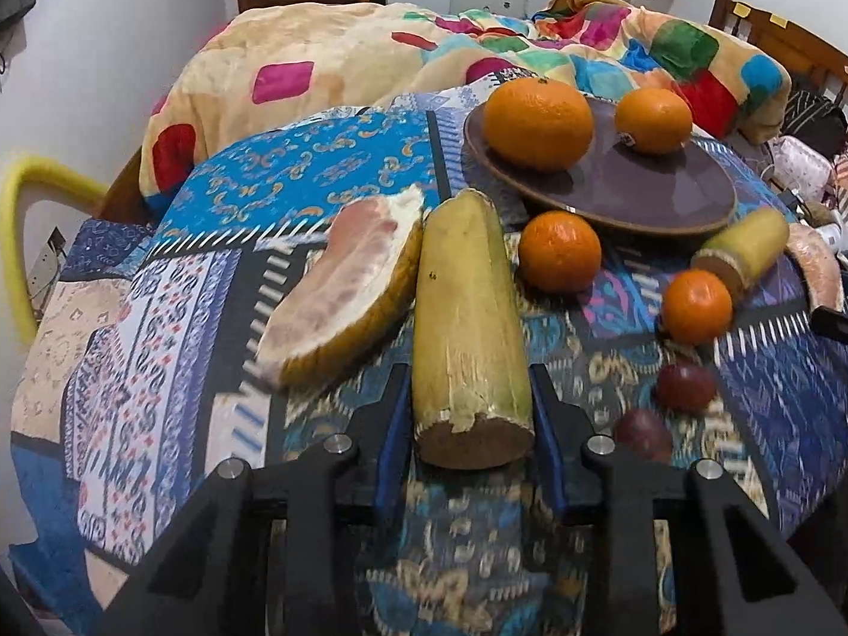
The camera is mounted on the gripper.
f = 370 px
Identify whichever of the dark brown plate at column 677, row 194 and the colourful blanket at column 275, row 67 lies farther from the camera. The colourful blanket is farther.
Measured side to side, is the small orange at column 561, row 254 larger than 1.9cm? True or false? True.
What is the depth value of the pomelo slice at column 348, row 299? Its depth is about 12.9cm.
